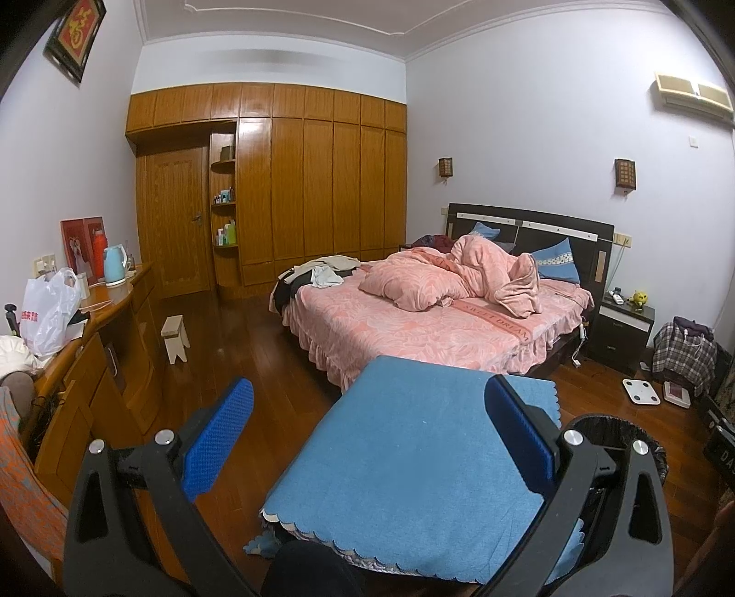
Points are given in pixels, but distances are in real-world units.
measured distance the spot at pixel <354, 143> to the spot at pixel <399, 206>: 1.12 metres
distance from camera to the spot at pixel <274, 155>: 2.75 metres
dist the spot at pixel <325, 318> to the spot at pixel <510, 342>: 0.91 metres
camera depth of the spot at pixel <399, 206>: 3.84 metres
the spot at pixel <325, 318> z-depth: 1.45 metres
